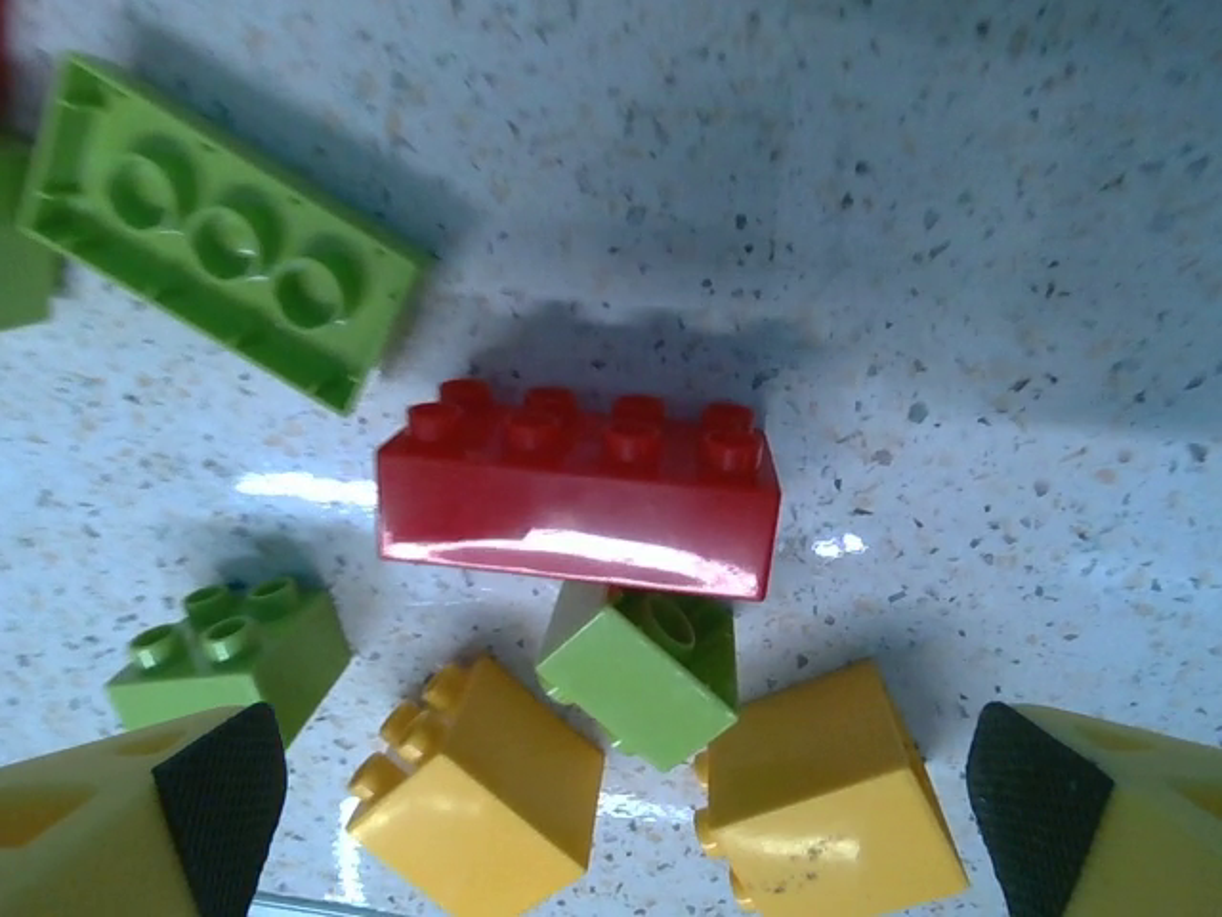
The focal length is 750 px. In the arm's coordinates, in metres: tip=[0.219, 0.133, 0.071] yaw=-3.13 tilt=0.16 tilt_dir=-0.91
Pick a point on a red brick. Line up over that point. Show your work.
Red brick: pixel (583, 488)
Where the gripper would land: (642, 615)
Offset right in the image: about -0.009 m
Offset up in the image: about 0.023 m
Image right, in the arm's axes = (cos(yaw), sin(yaw)) = (cos(-3.13), sin(-3.13)) = (-1.000, -0.012)
Image up, in the arm's axes = (-sin(yaw), cos(yaw)) = (0.012, -1.000)
Move = offset right * image right + offset up * image up = -0.009 * (-1.000, -0.012) + 0.023 * (0.012, -1.000) = (0.009, -0.023) m
Goal = tip + move = (0.219, 0.133) + (0.009, -0.023) = (0.228, 0.110) m
Distance to move = sqrt(0.009^2 + (-0.023)^2) = 0.025 m
Lined up before the move (within 0.02 m)? 0.025 >= 0.02, so no
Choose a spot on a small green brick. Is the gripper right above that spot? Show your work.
Small green brick: pixel (638, 679)
Where the gripper would land: (642, 615)
Offset right in the image: about -0.001 m
Offset up in the image: about -0.012 m
Image right, in the arm's axes = (cos(yaw), sin(yaw)) = (cos(-3.13), sin(-3.13)) = (-1.000, -0.012)
Image up, in the arm's axes = (-sin(yaw), cos(yaw)) = (0.012, -1.000)
Move = offset right * image right + offset up * image up = -0.001 * (-1.000, -0.012) + (-0.012) * (0.012, -1.000) = (0.001, 0.012) m
Goal = tip + move = (0.219, 0.133) + (0.001, 0.012) = (0.220, 0.145) m
Distance to move = sqrt(0.001^2 + 0.012^2) = 0.012 m
Lined up (within 0.02 m)? 0.012 < 0.02, so yes
